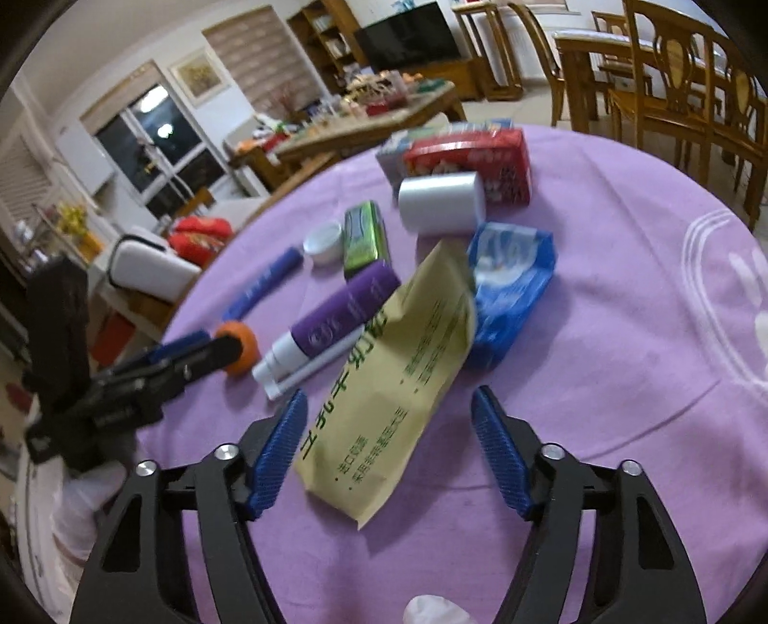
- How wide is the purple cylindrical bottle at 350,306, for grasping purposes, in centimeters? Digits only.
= 2.5
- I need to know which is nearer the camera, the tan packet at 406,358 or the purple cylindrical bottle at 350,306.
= tan packet
